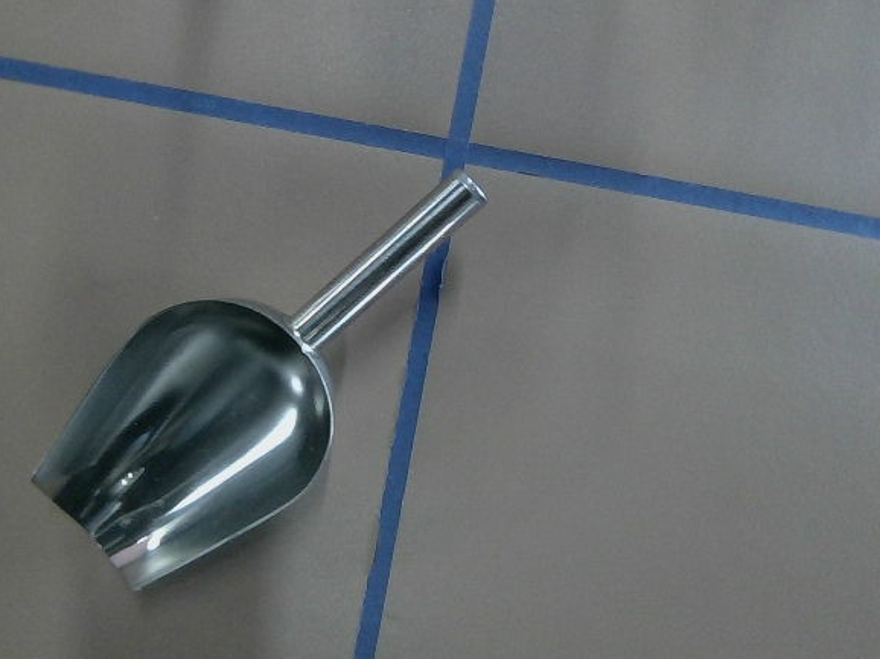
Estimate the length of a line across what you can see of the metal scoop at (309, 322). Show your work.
True size ≈ 22.9 cm
Edges: (92, 539), (462, 170)
Size in the image = √((462 - 92)² + (539 - 170)²) = 523 px
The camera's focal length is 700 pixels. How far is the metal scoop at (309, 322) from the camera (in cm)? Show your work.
Distance from the camera = focal length · true size / size in the image = 700 · 22.9 / 523 = 30.7 cm
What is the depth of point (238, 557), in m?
0.334
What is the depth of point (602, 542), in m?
0.337
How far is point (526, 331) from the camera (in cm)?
33.3
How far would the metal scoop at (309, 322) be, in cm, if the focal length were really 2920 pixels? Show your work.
Distance from the camera = focal length · true size / size in the image = 2920 · 22.9 / 523 = 127.9 cm
